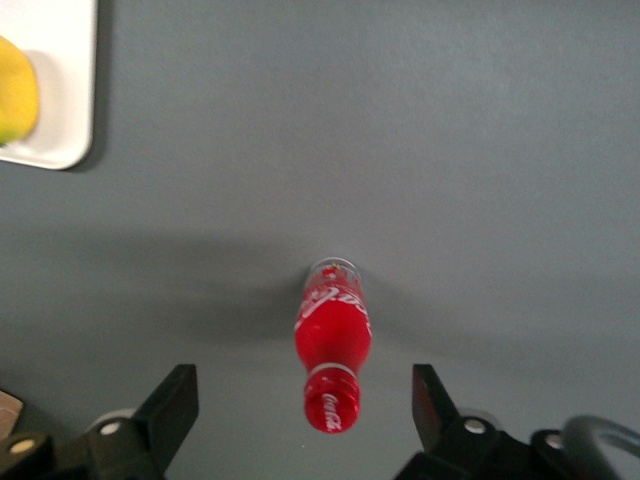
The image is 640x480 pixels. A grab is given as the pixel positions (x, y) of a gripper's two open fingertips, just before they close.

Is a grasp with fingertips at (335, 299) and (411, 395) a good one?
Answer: No

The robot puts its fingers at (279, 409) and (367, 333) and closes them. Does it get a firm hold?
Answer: Yes

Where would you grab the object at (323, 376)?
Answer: [[284, 361], [376, 360]]

